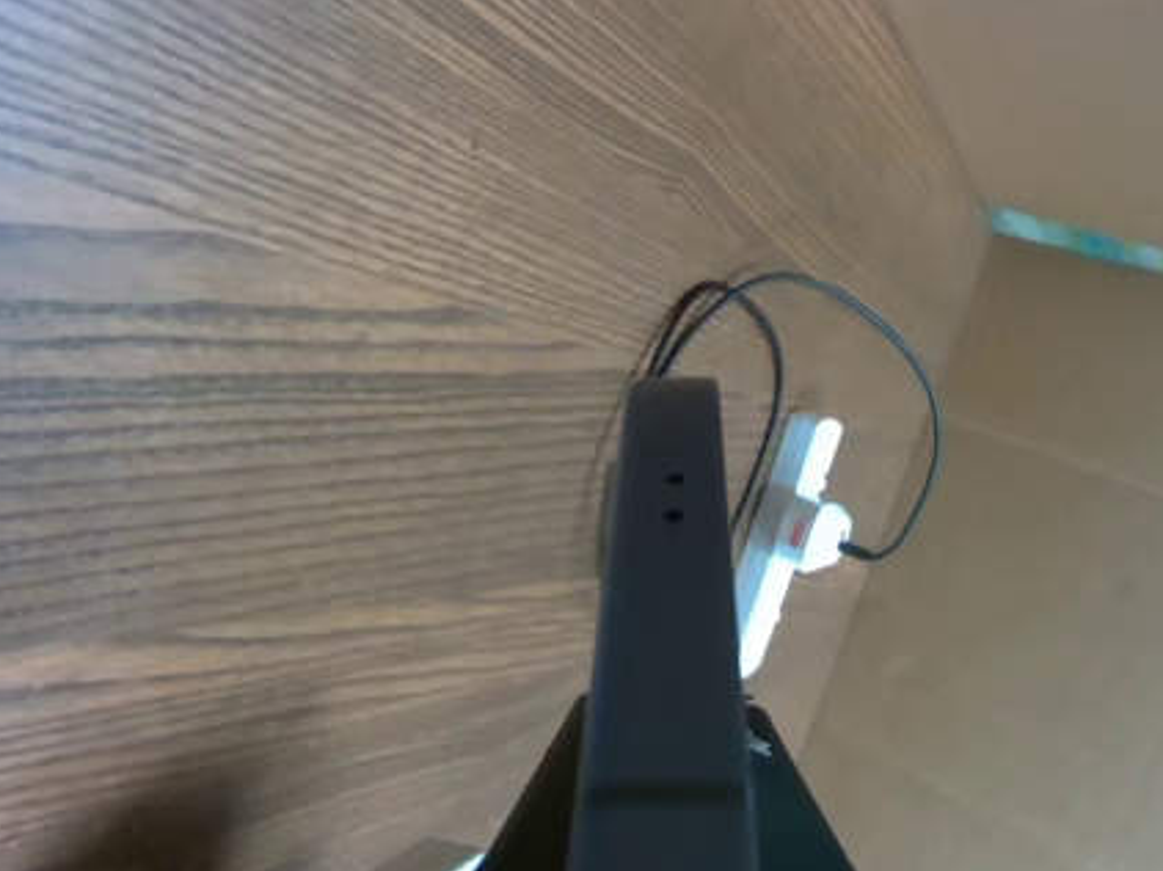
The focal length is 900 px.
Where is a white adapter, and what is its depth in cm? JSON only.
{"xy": [803, 525], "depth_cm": 62.8}
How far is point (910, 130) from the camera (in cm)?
66.5
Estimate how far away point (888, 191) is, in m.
0.67
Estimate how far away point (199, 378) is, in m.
0.25
